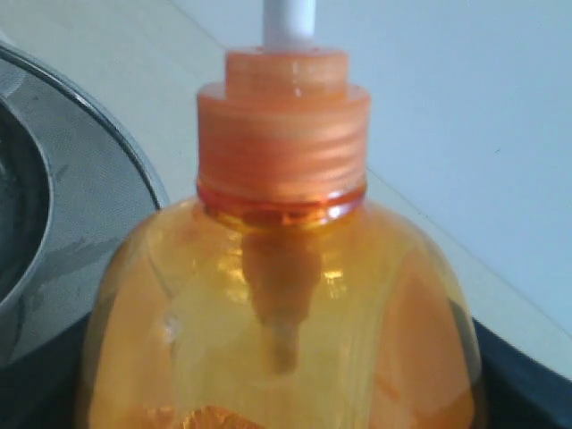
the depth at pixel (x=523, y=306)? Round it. About 45 centimetres from the camera.
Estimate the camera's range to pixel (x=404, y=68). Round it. I'd estimate 35 centimetres.
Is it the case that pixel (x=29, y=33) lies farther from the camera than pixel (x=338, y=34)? no
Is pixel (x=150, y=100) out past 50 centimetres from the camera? no
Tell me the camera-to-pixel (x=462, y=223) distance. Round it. It's 42 centimetres away.
